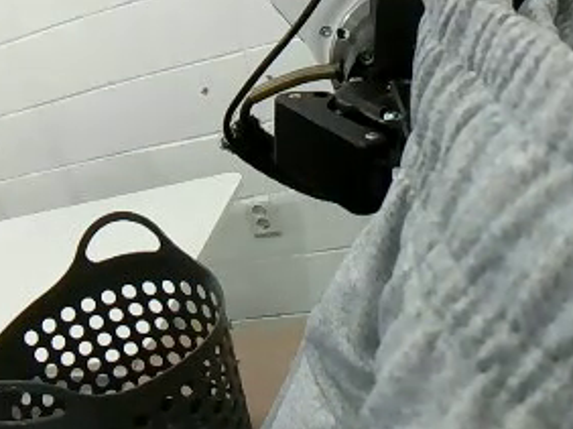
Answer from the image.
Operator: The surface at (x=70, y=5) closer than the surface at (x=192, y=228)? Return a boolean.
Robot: false
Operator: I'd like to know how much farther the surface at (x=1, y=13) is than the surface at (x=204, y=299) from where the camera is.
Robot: 1.17 metres
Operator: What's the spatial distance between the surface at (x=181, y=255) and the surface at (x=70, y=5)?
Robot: 1.33 metres
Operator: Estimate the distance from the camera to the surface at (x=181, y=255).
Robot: 0.66 metres
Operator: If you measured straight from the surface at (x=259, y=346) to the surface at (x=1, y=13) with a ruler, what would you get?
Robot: 1.38 metres
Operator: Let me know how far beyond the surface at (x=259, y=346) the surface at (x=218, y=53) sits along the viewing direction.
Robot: 0.88 metres
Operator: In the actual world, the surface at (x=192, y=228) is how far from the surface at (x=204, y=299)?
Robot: 0.62 metres
